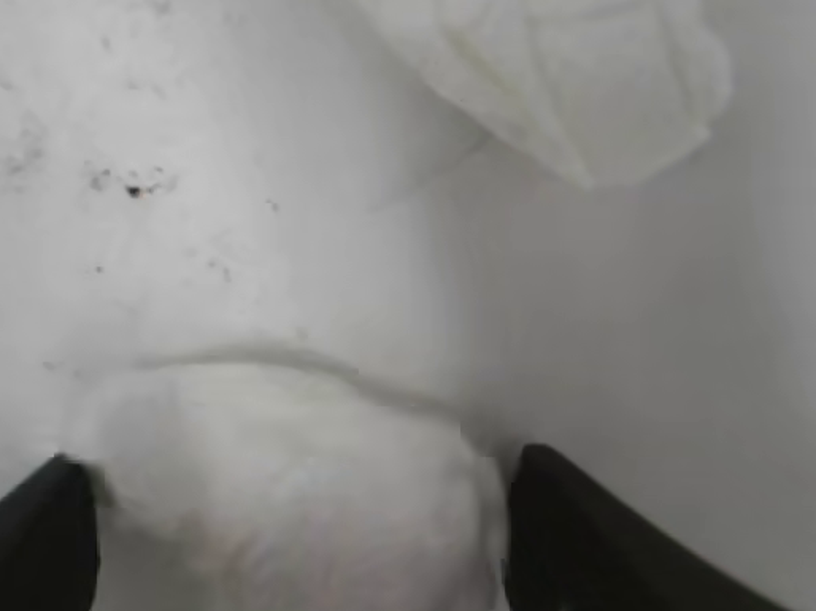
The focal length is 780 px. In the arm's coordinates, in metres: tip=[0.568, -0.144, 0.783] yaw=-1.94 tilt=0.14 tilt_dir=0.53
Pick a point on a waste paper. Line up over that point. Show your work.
Waste paper: pixel (300, 514)
Where the gripper would land: (303, 515)
Error right in the picture ≈ 0.000 m
Error up in the picture ≈ 0.005 m
Picture right, in the arm's axes = (cos(yaw), sin(yaw)) = (cos(-1.94), sin(-1.94)) = (-0.361, -0.933)
Picture up, in the arm's axes = (-sin(yaw), cos(yaw)) = (0.933, -0.361)
Move = error right × picture right + error up × picture up = 0.000 × (-0.361, -0.933) + 0.005 × (0.933, -0.361) = (0.005, -0.002) m
New position = tip + move = (0.568, -0.144) + (0.005, -0.002) = (0.573, -0.146) m
Length of the move = √(0.005² + (-0.002)²) = 0.005 m
Already lined up (within 0.02 m)? 0.005 < 0.02, so yes
